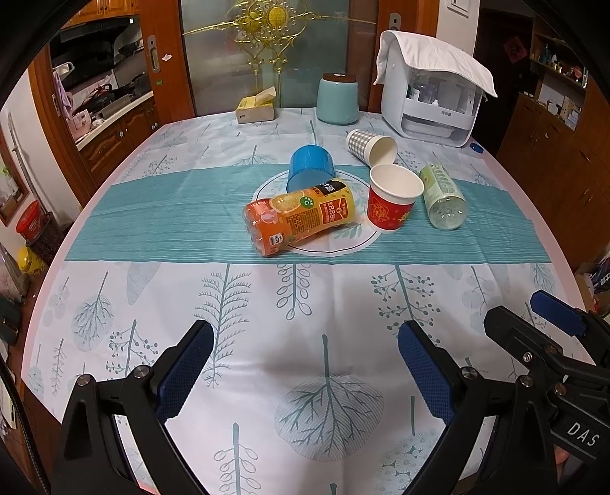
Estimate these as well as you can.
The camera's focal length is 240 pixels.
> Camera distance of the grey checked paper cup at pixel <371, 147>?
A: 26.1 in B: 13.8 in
B: 13.8 in
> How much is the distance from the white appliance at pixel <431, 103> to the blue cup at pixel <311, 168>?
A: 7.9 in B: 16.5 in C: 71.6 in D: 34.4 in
B: 16.5 in
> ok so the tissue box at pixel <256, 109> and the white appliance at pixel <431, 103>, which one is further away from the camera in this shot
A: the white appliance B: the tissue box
B: the tissue box
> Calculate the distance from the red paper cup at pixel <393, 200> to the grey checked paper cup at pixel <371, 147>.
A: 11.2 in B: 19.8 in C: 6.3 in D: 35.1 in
C: 6.3 in
